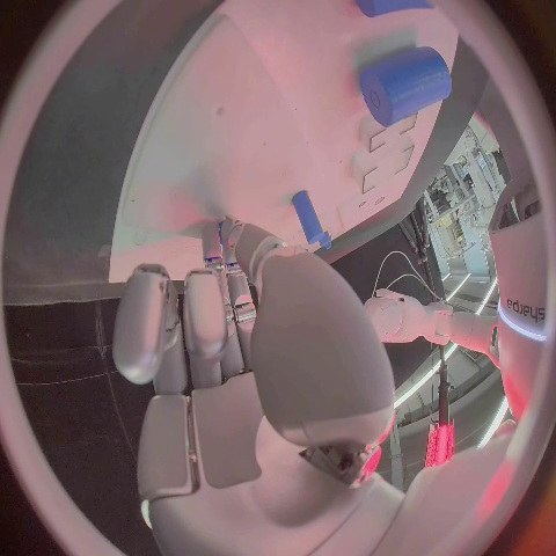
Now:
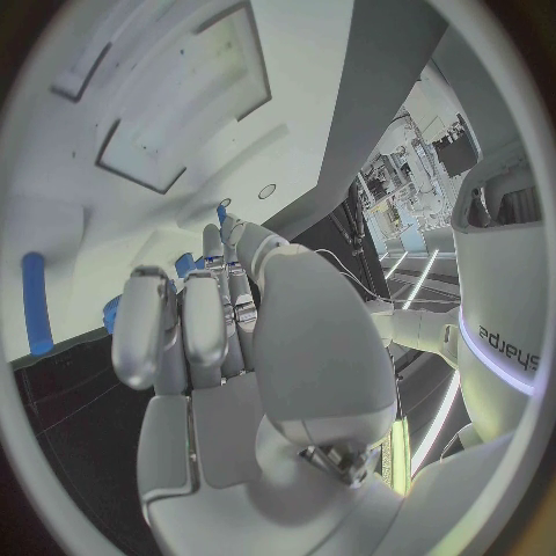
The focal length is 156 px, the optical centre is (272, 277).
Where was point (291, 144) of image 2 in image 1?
[397, 176]
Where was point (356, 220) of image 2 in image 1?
[422, 231]
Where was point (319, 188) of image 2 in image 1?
[401, 200]
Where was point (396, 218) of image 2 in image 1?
[460, 234]
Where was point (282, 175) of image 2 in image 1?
[387, 192]
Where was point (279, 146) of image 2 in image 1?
[392, 178]
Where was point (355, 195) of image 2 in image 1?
[421, 207]
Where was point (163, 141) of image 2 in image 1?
[376, 175]
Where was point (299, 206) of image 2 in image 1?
[384, 213]
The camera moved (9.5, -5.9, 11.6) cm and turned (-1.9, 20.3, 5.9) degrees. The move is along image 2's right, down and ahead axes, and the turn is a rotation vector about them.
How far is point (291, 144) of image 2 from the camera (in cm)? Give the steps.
Same point in image 1: (397, 176)
Lens distortion: too large to triangulate
Depth ≈ 11.9 cm
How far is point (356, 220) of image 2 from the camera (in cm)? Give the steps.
Same point in image 1: (422, 231)
Lens distortion: too large to triangulate
Depth ≈ 59.5 cm
